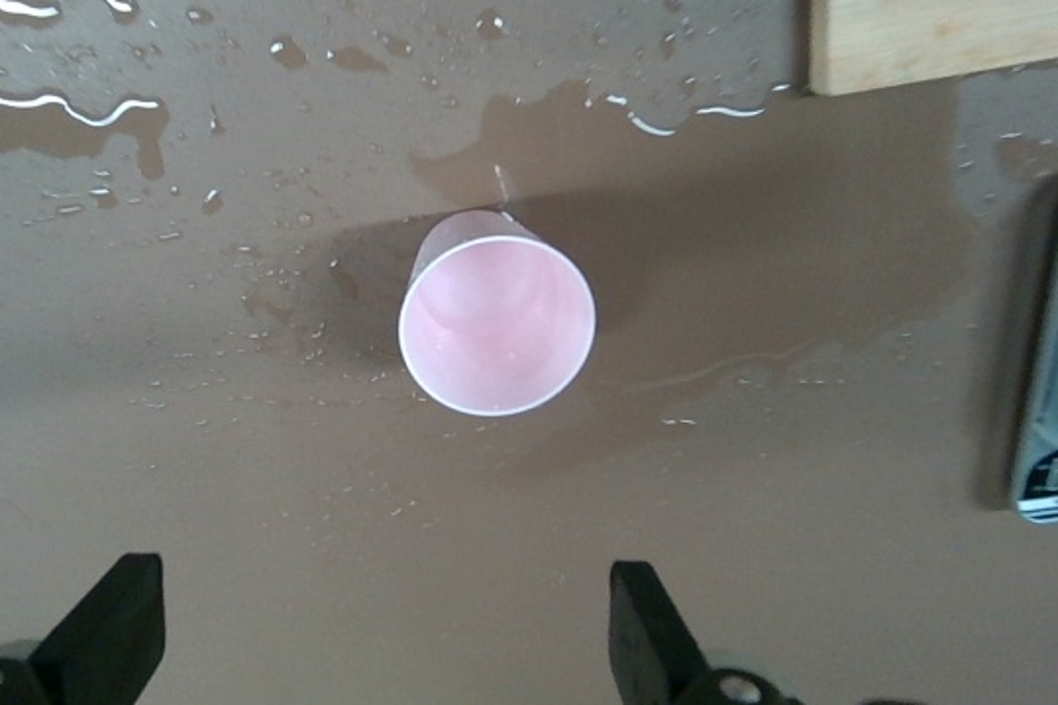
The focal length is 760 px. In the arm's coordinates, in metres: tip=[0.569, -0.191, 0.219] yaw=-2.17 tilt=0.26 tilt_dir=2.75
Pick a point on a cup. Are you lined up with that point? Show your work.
Cup: pixel (497, 317)
Going straight down, the gripper lands at: (389, 286)
Gap right in the picture ≈ 0.054 m
Gap up in the picture ≈ -0.017 m
Picture right, in the arm's axes = (cos(yaw), sin(yaw)) = (cos(-2.17), sin(-2.17)) = (-0.564, -0.826)
Picture up, in the arm's axes = (-sin(yaw), cos(yaw)) = (0.826, -0.564)
Move = gap right × picture right + gap up × picture up = 0.054 × (-0.564, -0.826) + (-0.017) × (0.826, -0.564) = (-0.044, -0.035) m
New position = tip + move = (0.569, -0.191) + (-0.044, -0.035) = (0.525, -0.226) m
Length of the move = √((-0.044)² + (-0.035)²) = 0.056 m
Lined up (within 0.02 m)? 0.056 ≥ 0.02, so no
